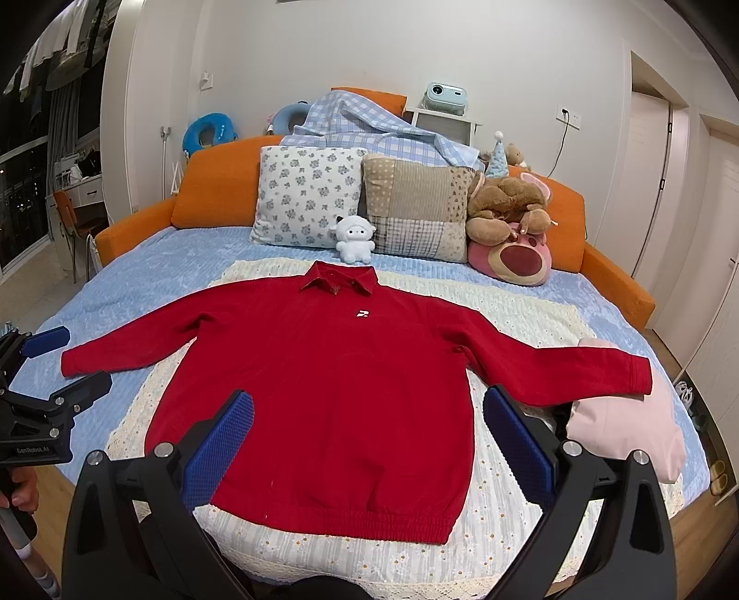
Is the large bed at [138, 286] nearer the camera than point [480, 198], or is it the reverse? The large bed at [138, 286].
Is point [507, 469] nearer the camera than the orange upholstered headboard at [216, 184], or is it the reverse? Point [507, 469].
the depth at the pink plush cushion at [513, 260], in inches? 36.0 inches.
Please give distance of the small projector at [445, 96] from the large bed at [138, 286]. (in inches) 55.7 inches.
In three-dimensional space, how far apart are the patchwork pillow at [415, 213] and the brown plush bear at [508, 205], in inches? 13.9 inches.
